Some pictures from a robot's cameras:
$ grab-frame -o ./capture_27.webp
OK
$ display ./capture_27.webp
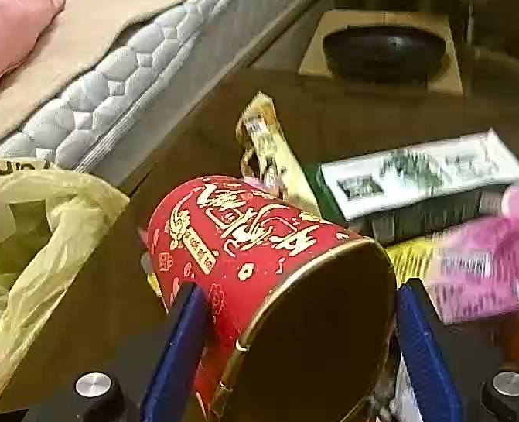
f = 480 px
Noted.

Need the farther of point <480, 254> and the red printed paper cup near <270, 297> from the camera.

Point <480, 254>

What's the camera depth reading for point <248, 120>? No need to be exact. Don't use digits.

Thirty-six centimetres

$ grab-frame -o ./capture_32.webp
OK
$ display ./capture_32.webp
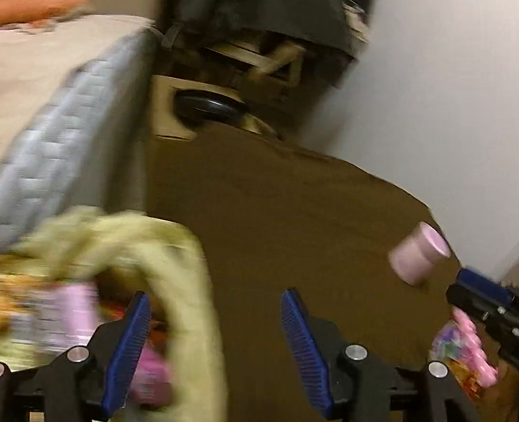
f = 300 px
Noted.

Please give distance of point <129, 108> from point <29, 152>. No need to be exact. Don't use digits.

Seventy-five centimetres

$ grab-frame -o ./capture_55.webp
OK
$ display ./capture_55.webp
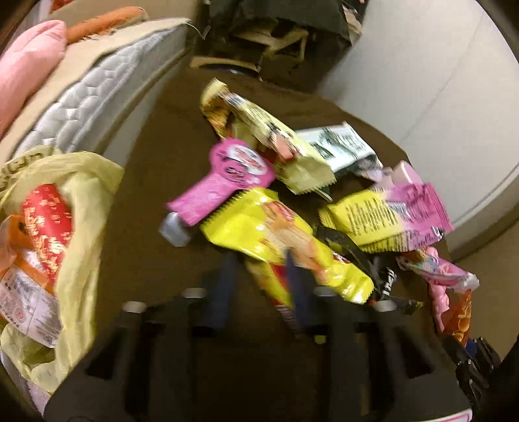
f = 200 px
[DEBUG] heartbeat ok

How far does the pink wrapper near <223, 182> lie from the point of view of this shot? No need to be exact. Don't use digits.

Fourteen centimetres

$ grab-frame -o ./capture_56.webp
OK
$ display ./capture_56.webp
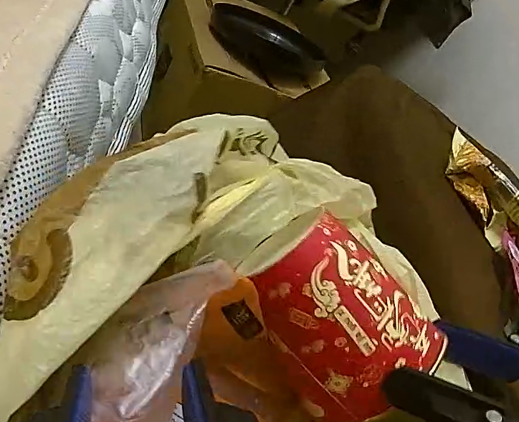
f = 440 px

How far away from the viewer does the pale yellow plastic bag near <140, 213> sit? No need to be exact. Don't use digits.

Thirteen centimetres

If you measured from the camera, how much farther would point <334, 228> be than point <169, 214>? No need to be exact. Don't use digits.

Five centimetres

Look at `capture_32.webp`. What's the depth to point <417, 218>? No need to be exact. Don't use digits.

Fifty-one centimetres

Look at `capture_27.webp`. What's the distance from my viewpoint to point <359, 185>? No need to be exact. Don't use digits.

Thirty-one centimetres

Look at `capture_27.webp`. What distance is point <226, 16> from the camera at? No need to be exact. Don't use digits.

Eighty-two centimetres

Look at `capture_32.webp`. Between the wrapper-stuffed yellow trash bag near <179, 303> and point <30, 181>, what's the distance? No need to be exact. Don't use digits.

Twenty-three centimetres

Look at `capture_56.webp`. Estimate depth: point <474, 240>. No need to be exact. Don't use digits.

Thirty centimetres

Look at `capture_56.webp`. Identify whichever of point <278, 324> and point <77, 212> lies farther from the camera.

Point <278, 324>

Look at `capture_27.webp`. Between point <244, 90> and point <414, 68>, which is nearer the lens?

Point <244, 90>

